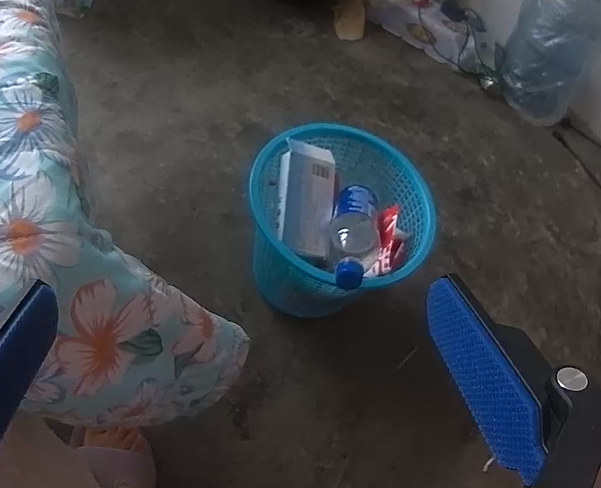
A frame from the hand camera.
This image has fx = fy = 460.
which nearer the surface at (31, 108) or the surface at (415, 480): The surface at (31, 108).
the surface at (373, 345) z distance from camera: 73.6 cm.
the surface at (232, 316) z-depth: 70.0 cm.
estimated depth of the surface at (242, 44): 101.6 cm.
